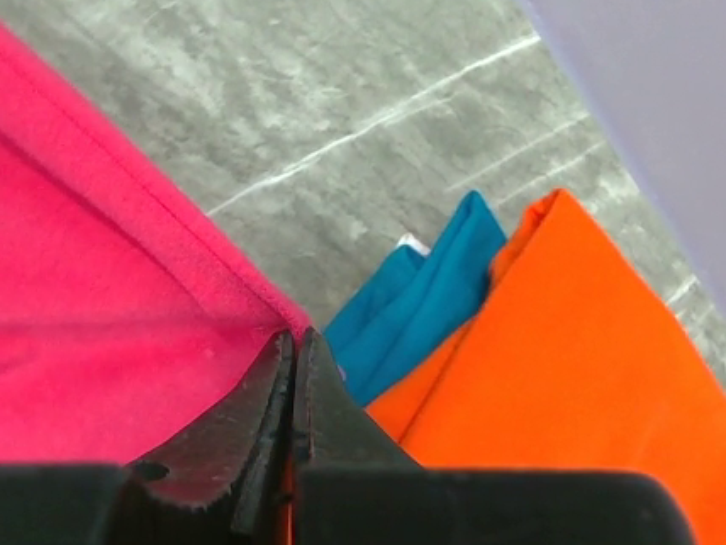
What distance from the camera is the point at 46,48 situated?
0.227 metres

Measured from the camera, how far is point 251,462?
0.078m

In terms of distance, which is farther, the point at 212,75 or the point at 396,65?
the point at 396,65

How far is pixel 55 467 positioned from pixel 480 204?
0.223 metres

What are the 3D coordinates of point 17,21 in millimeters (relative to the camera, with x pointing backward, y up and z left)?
(-223, 87, 120)

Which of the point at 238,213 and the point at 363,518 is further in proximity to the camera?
the point at 238,213

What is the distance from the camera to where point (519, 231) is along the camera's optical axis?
0.250 m

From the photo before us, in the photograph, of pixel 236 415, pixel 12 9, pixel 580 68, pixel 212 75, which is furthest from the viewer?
pixel 580 68

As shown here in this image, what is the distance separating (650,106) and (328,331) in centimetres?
19.1

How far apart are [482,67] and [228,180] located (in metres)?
0.131

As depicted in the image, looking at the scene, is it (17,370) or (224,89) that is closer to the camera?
(17,370)

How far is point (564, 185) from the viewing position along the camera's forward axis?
0.332 metres

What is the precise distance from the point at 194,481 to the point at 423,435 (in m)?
0.147

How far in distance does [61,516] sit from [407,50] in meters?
0.282

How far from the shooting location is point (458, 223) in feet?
0.809

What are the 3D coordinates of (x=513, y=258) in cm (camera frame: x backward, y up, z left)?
(-23.6, 0.5, -5.2)

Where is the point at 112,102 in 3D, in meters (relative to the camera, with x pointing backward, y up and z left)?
(-0.238, 0.062, 0.092)

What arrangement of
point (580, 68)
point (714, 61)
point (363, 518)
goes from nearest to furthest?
point (363, 518) → point (714, 61) → point (580, 68)

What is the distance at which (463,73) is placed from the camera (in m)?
0.303

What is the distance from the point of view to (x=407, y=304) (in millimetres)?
231

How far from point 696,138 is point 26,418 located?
29.8 cm

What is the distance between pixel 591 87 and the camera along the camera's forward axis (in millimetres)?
330

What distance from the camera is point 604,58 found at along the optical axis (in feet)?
1.027
